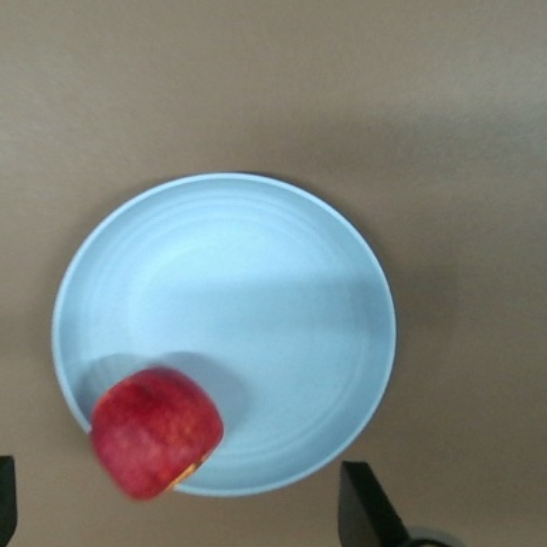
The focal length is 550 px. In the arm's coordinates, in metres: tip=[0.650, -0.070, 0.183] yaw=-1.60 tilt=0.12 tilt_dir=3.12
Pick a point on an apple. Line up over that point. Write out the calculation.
Apple: pixel (158, 431)
Where the gripper would land: (195, 325)
Error right in the picture ≈ -0.019 m
Error up in the picture ≈ -0.040 m
Picture right, in the arm's axes = (cos(yaw), sin(yaw)) = (cos(-1.60), sin(-1.60)) = (-0.029, -1.000)
Picture up, in the arm's axes = (-sin(yaw), cos(yaw)) = (1.000, -0.029)
Move = error right · picture right + error up · picture up = -0.019 · (-0.029, -1.000) + (-0.040) · (1.000, -0.029) = (-0.039, 0.020) m
New position = tip + move = (0.650, -0.070) + (-0.039, 0.020) = (0.611, -0.050) m
Distance to move = √((-0.039)² + 0.020²) = 0.044 m
Lined up before the move (within 0.02 m)? 0.044 ≥ 0.02, so no
